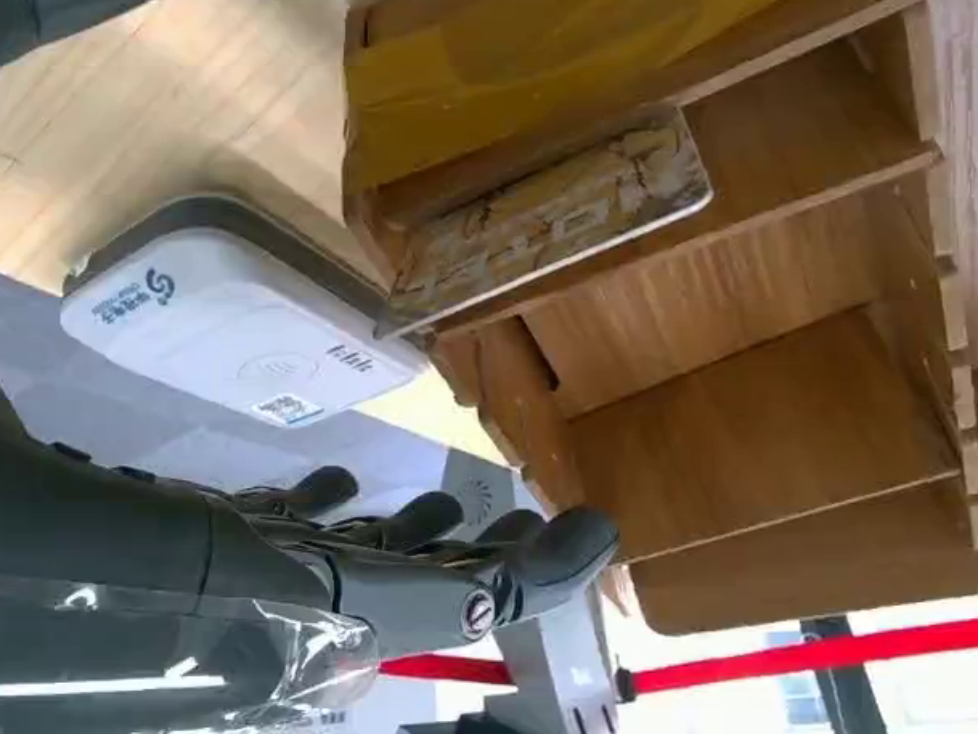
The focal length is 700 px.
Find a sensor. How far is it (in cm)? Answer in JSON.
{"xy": [235, 325], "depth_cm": 24.4}
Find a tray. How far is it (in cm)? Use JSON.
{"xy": [774, 447], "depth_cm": 19.4}
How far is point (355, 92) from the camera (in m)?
0.153
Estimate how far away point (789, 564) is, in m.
0.209
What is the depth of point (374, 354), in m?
0.272
